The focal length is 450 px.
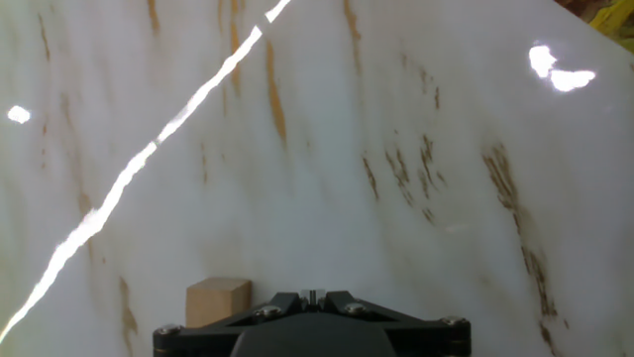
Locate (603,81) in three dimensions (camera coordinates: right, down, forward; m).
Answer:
(0.162, -0.053, 0.256)

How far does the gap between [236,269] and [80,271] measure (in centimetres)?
12.0

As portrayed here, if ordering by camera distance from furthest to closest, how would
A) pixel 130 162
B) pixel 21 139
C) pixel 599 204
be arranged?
pixel 21 139 → pixel 130 162 → pixel 599 204

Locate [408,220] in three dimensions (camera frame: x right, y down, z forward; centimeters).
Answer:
(5.5, 2.8, 27.6)

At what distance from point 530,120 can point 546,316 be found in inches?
4.45

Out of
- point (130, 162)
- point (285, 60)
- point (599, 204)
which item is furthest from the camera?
point (130, 162)

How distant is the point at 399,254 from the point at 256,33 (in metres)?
0.175

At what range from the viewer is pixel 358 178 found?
0.284 m

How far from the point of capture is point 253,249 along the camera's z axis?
297 mm

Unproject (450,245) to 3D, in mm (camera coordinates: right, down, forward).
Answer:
(78, 43, 270)

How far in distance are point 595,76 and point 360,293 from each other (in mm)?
187

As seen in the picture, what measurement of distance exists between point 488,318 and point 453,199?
72mm

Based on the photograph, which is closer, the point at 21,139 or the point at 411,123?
the point at 411,123

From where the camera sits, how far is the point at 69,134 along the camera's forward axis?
334 millimetres

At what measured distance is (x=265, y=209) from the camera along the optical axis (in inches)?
11.66

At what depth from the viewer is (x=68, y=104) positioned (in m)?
0.335

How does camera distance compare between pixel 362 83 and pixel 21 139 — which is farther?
pixel 21 139

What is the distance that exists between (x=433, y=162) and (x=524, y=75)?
0.239ft

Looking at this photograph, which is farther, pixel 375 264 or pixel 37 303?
pixel 37 303

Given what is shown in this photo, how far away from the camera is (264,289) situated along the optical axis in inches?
11.55

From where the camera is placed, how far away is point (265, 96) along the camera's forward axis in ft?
0.988

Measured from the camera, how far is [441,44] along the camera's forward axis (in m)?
0.278

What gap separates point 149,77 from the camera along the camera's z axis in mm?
322
